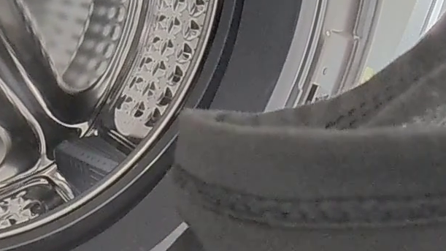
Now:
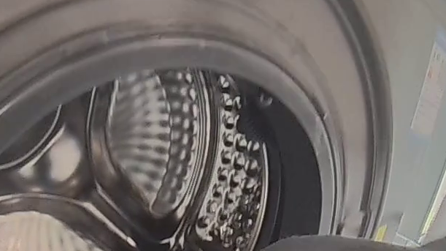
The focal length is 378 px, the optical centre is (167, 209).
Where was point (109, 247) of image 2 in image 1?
[2, 121]
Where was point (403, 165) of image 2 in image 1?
out of view
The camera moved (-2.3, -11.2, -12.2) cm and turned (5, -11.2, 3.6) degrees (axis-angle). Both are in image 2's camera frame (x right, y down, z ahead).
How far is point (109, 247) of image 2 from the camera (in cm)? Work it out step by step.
In image 1: (2, 121)
Lens distortion: too large to triangulate
Estimated depth ≈ 56.7 cm
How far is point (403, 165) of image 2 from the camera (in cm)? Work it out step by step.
In image 1: out of view, so can't triangulate
Estimated depth ≈ 33.4 cm
